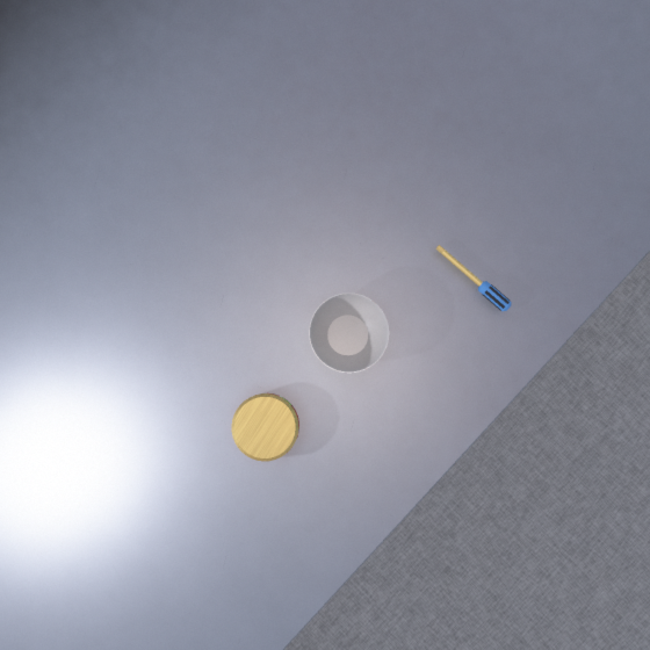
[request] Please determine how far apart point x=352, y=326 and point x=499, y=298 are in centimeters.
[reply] about 19.6 cm
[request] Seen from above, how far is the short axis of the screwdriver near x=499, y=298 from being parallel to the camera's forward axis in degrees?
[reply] about 42 degrees
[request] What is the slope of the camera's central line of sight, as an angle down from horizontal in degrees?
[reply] about 85 degrees
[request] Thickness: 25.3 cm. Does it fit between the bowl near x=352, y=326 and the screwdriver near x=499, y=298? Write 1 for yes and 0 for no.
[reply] 0
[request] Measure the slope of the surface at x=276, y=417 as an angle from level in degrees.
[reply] about 0 degrees
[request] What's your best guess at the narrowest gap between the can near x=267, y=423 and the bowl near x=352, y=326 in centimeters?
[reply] about 6.7 cm
